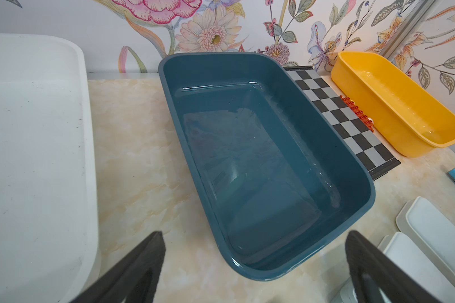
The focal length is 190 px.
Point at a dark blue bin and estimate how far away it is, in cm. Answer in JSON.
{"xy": [283, 183], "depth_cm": 31.7}
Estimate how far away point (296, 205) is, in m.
0.299
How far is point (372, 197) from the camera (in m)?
0.264
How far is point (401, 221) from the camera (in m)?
0.330
